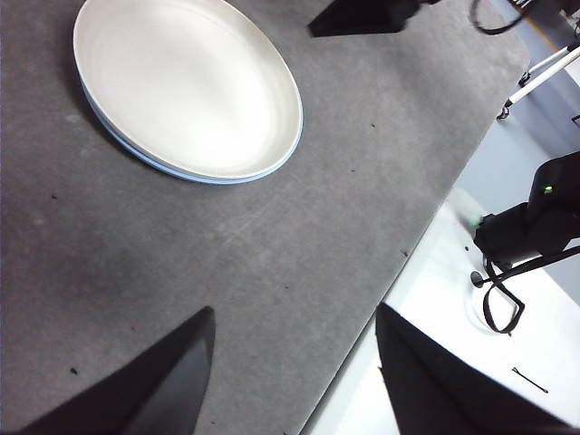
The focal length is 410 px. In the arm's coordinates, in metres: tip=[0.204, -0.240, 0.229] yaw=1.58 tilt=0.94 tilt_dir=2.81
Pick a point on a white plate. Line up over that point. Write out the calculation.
White plate: pixel (182, 74)
Spot straight below the gripper: (174, 392)
Error right in the picture ≈ -0.035 m
Error up in the picture ≈ 0.273 m
Picture right, in the arm's axes = (cos(yaw), sin(yaw)) = (cos(1.58), sin(1.58)) = (-0.009, 1.000)
Picture up, in the arm's axes = (-sin(yaw), cos(yaw)) = (-1.000, -0.009)
Move = error right * picture right + error up * picture up = -0.035 * (-0.009, 1.000) + 0.273 * (-1.000, -0.009) = (-0.273, -0.037) m
Target = tip + move = (0.204, -0.240) + (-0.273, -0.037) = (-0.069, -0.277) m
Distance to move = sqrt((-0.273)^2 + (-0.037)^2) = 0.275 m
Already lined up (within 0.02 m)? 0.275 >= 0.02, so no
